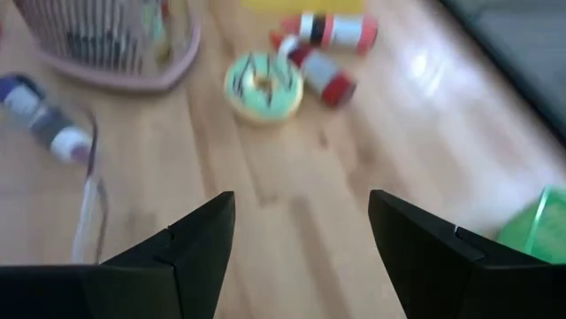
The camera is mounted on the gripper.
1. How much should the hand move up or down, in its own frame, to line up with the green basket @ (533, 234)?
Go 74 mm down.
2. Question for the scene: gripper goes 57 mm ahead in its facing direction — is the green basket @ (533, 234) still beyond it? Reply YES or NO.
YES
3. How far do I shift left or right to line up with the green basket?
From here, 179 mm right.
